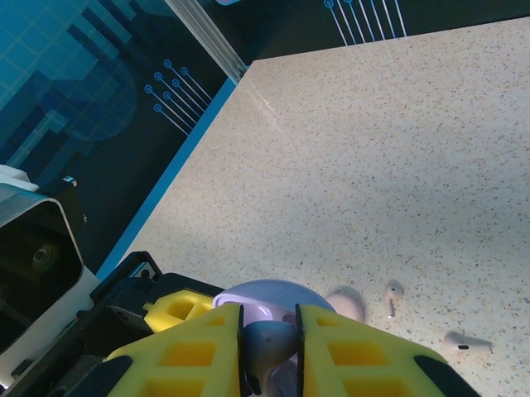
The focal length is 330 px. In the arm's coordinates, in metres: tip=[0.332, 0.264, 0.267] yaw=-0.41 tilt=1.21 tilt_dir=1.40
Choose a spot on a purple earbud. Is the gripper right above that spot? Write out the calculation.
Purple earbud: pixel (269, 349)
Where the gripper would land: (271, 322)
Offset right in the image ~ 0.005 m
Offset up in the image ~ -0.010 m
Image right, in the arm's axes = (cos(yaw), sin(yaw)) = (cos(-0.41), sin(-0.41)) = (0.917, -0.399)
Image up, in the arm's axes = (-sin(yaw), cos(yaw)) = (0.399, 0.917)
Move = offset right * image right + offset up * image up = 0.005 * (0.917, -0.399) + (-0.010) * (0.399, 0.917) = (0.001, -0.011) m
Target = tip + move = (0.332, 0.264) + (0.001, -0.011) = (0.333, 0.253) m
Distance to move = sqrt(0.001**2 + (-0.011)**2) = 0.011 m
Lined up (within 0.02 m)? 0.011 < 0.02, so yes
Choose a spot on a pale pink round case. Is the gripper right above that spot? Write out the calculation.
Pale pink round case: pixel (346, 304)
Where the gripper would land: (271, 322)
Offset right in the image ~ -0.055 m (measured in the arm's xy plane; from this camera angle, the point appears right of the landing spot)
Offset up in the image ~ 0.093 m
Image right, in the arm's axes = (cos(yaw), sin(yaw)) = (cos(-0.41), sin(-0.41)) = (0.917, -0.399)
Image up, in the arm's axes = (-sin(yaw), cos(yaw)) = (0.399, 0.917)
Move = offset right * image right + offset up * image up = -0.055 * (0.917, -0.399) + 0.093 * (0.399, 0.917) = (-0.013, 0.107) m
Target = tip + move = (0.332, 0.264) + (-0.013, 0.107) = (0.319, 0.371) m
Distance to move = sqrt((-0.013)**2 + 0.107**2) = 0.108 m
Lined up (within 0.02 m)? 0.108 >= 0.02, so no
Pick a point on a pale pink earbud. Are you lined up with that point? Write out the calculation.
Pale pink earbud: pixel (392, 291)
Where the gripper would land: (271, 322)
Offset right in the image ~ -0.008 m (measured in the arm's xy plane; from this camera angle, the point appears right of the landing spot)
Offset up in the image ~ 0.099 m
Image right, in the arm's axes = (cos(yaw), sin(yaw)) = (cos(-0.41), sin(-0.41)) = (0.917, -0.399)
Image up, in the arm's axes = (-sin(yaw), cos(yaw)) = (0.399, 0.917)
Move = offset right * image right + offset up * image up = -0.008 * (0.917, -0.399) + 0.099 * (0.399, 0.917) = (0.032, 0.094) m
Target = tip + move = (0.332, 0.264) + (0.032, 0.094) = (0.364, 0.358) m
Distance to move = sqrt(0.032**2 + 0.094**2) = 0.099 m
Lined up (within 0.02 m)? 0.099 >= 0.02, so no
